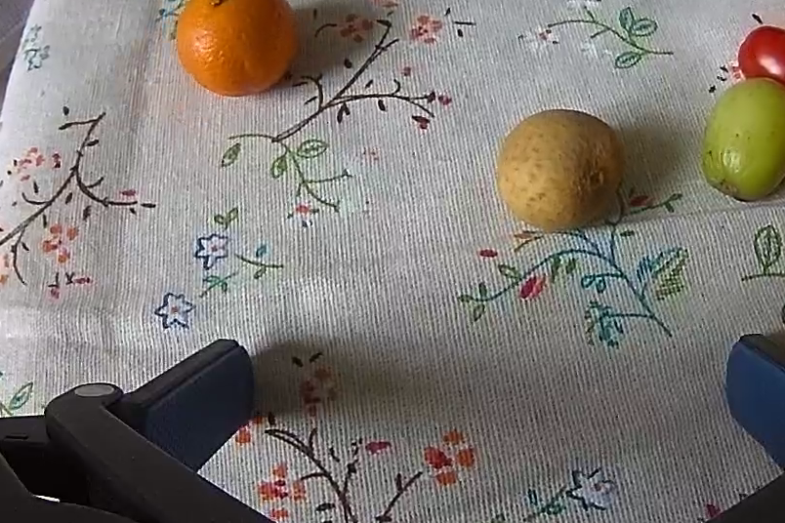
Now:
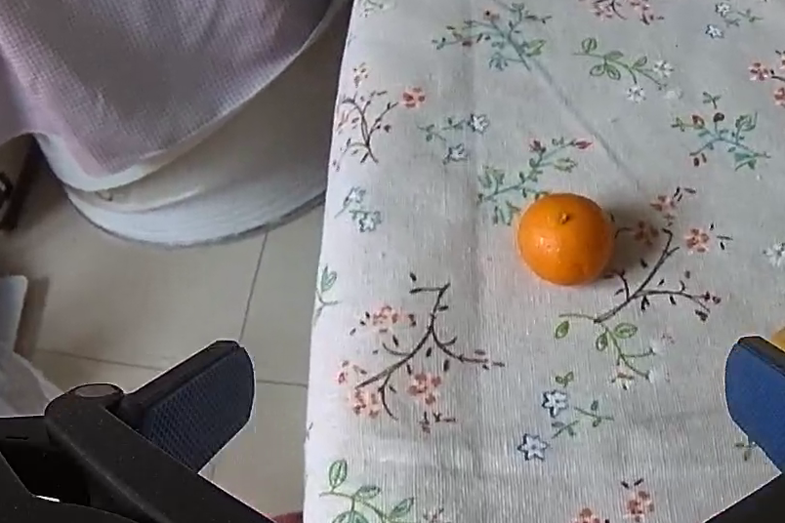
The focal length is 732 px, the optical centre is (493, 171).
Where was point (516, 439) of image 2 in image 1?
[155, 301]
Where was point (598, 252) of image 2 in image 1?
[268, 45]
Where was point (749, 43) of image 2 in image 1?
out of view
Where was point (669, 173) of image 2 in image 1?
out of view
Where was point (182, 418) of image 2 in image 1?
on the gripper
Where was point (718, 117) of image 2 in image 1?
out of view
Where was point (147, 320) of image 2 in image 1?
out of view
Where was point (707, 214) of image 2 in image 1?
out of view
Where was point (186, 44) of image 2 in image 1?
out of view
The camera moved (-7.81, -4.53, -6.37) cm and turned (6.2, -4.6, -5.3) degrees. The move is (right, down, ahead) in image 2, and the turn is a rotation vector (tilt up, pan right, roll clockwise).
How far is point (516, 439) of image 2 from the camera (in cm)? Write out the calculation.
In image 1: (155, 301)
Lens distortion: too large to triangulate
Depth ≈ 22.5 cm
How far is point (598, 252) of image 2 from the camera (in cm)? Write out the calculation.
In image 1: (268, 45)
Lens distortion: too large to triangulate
Depth ≈ 24.9 cm
